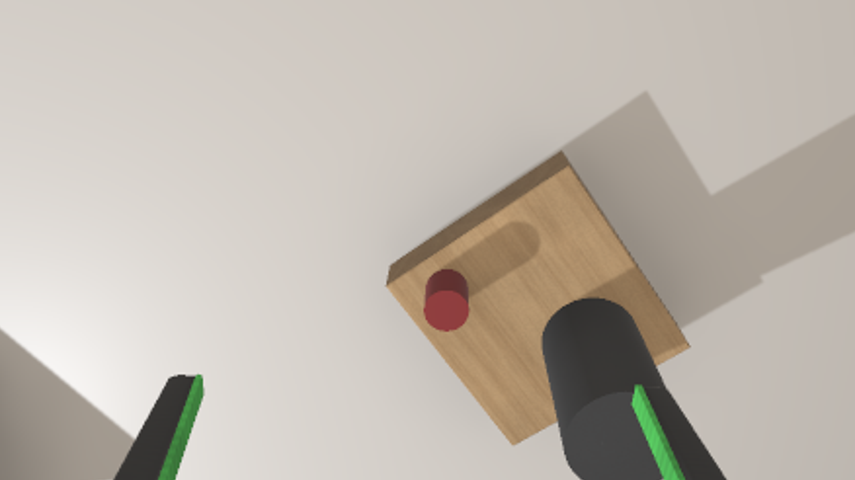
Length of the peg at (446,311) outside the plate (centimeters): 2
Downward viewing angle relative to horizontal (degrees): 70
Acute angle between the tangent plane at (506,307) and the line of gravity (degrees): 90
